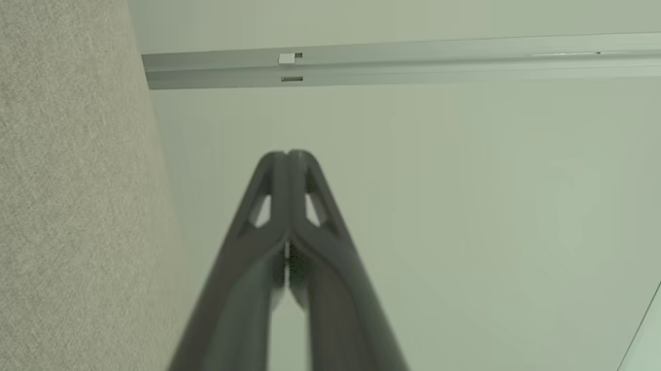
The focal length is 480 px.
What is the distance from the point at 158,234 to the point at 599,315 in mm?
924

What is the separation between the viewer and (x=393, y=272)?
0.936 meters

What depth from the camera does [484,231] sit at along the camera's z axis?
34.17 inches

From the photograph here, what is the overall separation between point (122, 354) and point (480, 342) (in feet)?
2.928

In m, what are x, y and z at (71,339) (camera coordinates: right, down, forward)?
(-0.140, 0.084, 0.250)

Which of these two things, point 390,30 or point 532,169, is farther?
point 532,169

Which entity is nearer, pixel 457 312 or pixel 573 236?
pixel 573 236

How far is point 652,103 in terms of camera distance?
0.707 m

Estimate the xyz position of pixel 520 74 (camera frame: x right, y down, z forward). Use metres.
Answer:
(0.257, -0.153, 0.671)

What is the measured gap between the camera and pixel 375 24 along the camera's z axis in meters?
0.633

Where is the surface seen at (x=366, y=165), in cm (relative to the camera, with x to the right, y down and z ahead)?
(5.7, -3.3, 78.2)

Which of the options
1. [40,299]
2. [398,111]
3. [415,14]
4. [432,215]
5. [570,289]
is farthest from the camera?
[570,289]

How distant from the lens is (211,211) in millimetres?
852

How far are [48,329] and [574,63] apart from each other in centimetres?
67.8

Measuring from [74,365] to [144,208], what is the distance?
5.24 inches

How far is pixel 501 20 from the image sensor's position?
0.628 m

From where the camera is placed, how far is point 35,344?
217mm

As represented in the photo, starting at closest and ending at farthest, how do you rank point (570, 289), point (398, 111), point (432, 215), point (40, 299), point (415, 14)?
point (40, 299), point (415, 14), point (398, 111), point (432, 215), point (570, 289)

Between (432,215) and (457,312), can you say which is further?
(457,312)

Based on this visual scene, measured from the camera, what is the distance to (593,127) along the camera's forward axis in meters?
0.733

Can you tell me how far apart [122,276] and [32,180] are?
0.123 m

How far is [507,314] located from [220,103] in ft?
2.289

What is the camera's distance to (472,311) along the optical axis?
99.7cm
